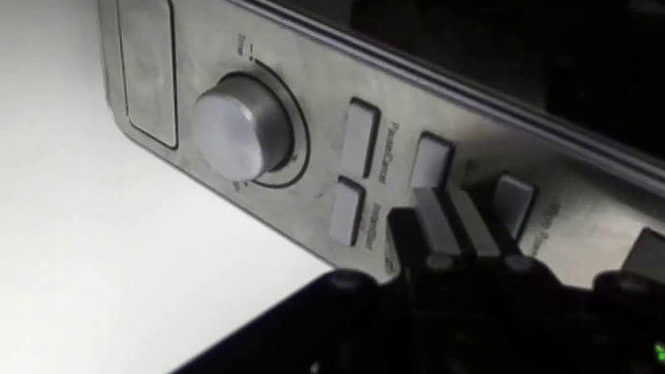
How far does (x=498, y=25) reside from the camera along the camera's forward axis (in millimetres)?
149

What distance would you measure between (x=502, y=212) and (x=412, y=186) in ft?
0.084

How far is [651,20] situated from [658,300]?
51mm

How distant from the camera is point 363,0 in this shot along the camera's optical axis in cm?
16.8

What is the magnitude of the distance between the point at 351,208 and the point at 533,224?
0.055 meters

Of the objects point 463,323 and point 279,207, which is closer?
point 463,323

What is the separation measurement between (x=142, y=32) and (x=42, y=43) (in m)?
0.042

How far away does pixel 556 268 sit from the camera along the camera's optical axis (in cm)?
16.7

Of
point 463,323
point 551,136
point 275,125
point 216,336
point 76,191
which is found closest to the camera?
point 463,323

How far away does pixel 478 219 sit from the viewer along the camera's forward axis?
0.499 ft

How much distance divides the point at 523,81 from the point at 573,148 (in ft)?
0.058

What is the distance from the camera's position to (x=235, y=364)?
0.101 meters

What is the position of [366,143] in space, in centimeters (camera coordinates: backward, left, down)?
(-18.8, -0.9, -1.2)

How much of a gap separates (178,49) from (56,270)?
13.6cm

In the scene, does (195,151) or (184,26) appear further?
(195,151)

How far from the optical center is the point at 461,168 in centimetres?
17.2

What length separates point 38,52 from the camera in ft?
0.807

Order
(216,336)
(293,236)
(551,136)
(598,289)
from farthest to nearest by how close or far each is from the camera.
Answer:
(216,336)
(293,236)
(551,136)
(598,289)

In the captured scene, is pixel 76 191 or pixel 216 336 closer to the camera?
pixel 76 191

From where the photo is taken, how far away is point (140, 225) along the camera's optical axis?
0.341 m

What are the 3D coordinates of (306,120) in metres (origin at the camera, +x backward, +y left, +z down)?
(-0.199, 0.007, -0.019)

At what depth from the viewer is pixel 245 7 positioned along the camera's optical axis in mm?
194

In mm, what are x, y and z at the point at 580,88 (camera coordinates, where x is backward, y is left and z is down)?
(-144, -51, -20)
